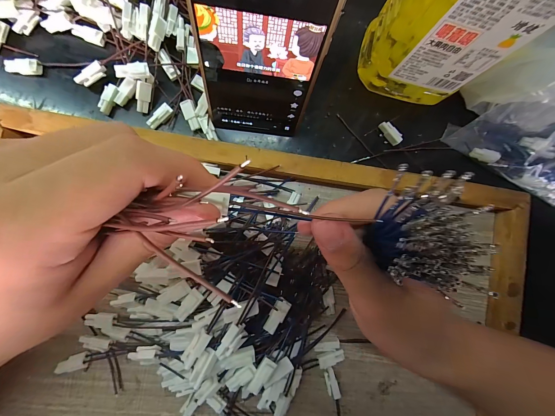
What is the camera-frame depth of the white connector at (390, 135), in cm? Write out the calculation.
Opposite edges: (380, 123), (399, 143)
True size parallel to the image plane ≈ 2.8 cm
Size in the image = √((399 - 380)² + (143 - 123)²) = 28 px
Focal length ≈ 250 px
Distance from the camera = focal length · true size / size in the image = 250 · 2.8 / 28 = 25.0 cm
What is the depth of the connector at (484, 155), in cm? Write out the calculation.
Opposite edges: (470, 151), (499, 159)
True size parallel to the image plane ≈ 3.1 cm
Size in the image = √((499 - 470)² + (159 - 151)²) = 30 px
Distance from the camera = focal length · true size / size in the image = 250 · 3.1 / 30 = 25.8 cm
